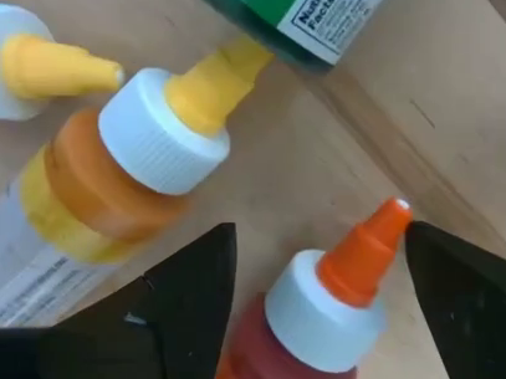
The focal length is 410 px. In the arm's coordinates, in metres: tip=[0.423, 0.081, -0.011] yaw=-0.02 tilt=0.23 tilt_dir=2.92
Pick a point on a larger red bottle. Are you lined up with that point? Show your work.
Larger red bottle: at (311, 326)
Where the gripper would land: (335, 246)
Gap right in the picture ~ -0.003 m
Gap up in the picture ~ -0.009 m
Picture right, in the arm's axes = (cos(yaw), sin(yaw)) = (cos(-0.02), sin(-0.02)) = (1.000, -0.020)
Picture up, in the arm's axes = (-sin(yaw), cos(yaw)) = (0.020, 1.000)
Move = gap right * picture right + gap up * picture up = -0.003 * (1.000, -0.020) + (-0.009) * (0.020, 1.000) = (-0.003, -0.009) m
New position = tip + move = (0.423, 0.081) + (-0.003, -0.009) = (0.420, 0.072) m
Distance to move = sqrt((-0.003)**2 + (-0.009)**2) = 0.009 m
Lined up (within 0.02 m)? 0.009 < 0.02, so yes
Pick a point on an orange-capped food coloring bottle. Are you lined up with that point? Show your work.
Orange-capped food coloring bottle: at (117, 152)
Where the gripper would land: (335, 246)
Gap right in the picture ~ -0.040 m
Gap up in the picture ~ 0.031 m
Picture right, in the arm's axes = (cos(yaw), sin(yaw)) = (cos(-0.02), sin(-0.02)) = (1.000, -0.020)
Picture up, in the arm's axes = (-sin(yaw), cos(yaw)) = (0.020, 1.000)
Move = gap right * picture right + gap up * picture up = -0.040 * (1.000, -0.020) + 0.031 * (0.020, 1.000) = (-0.039, 0.032) m
New position = tip + move = (0.423, 0.081) + (-0.039, 0.032) = (0.384, 0.113) m
Distance to move = sqrt((-0.039)**2 + 0.032**2) = 0.050 m
Lined up (within 0.02 m)? 0.050 >= 0.02, so no
